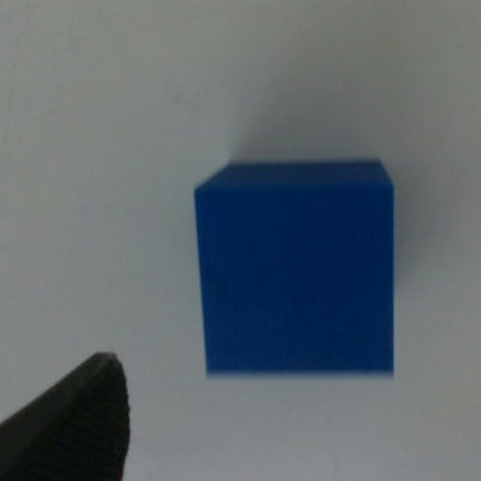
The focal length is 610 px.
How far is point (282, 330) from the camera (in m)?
0.16
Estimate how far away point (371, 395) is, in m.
0.21
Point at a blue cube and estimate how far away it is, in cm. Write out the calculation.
Location: (295, 217)
Endpoints: (200, 267), (393, 267)
Span in the image = 393 - 200 = 193 px
Real span ~ 4.8 cm
Distance from the camera = focal length * real span / span in the image = 610 * 4.8 / 193 = 15.2 cm
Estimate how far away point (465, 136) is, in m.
0.19
